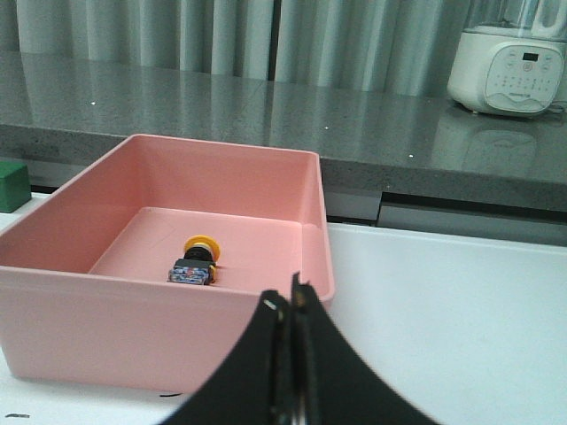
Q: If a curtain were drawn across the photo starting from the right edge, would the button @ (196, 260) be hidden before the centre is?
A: no
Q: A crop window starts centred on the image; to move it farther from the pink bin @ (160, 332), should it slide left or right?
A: right
